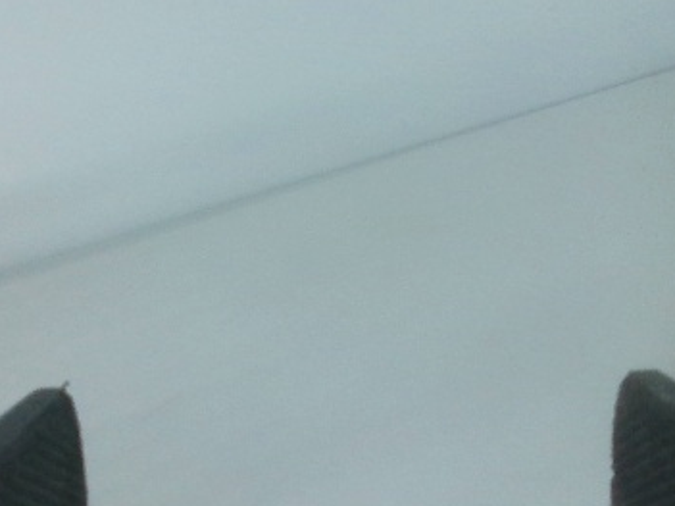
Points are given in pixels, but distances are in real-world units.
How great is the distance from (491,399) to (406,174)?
17.4 centimetres

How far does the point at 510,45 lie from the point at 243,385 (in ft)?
0.87

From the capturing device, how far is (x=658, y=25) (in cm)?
57.2

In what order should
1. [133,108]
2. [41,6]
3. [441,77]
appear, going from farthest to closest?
[441,77] → [133,108] → [41,6]

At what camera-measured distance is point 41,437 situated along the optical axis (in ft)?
0.34

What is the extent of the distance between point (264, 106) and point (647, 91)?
0.904 ft

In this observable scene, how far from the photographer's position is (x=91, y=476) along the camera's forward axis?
43.6cm

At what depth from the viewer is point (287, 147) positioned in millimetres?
540

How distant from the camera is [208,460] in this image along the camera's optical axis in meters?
0.44

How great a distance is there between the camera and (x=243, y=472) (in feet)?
1.42

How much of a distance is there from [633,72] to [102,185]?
0.36 meters

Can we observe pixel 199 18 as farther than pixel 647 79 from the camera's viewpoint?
No

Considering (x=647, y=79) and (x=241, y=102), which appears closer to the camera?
(x=241, y=102)

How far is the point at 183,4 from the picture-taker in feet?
1.40

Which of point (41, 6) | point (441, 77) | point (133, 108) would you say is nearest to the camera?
point (41, 6)

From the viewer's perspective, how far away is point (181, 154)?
0.51 m

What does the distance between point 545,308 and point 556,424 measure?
74 mm

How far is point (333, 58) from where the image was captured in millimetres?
502

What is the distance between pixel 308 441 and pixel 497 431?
95 millimetres

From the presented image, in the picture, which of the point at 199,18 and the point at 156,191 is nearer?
the point at 199,18

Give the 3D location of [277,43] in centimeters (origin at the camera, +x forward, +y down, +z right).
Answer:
(47.9, -11.7, -3.3)

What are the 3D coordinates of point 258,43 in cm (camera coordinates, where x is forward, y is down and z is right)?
(47.3, -11.5, -4.3)

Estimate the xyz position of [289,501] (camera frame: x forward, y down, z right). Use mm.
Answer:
(422, 119, -23)
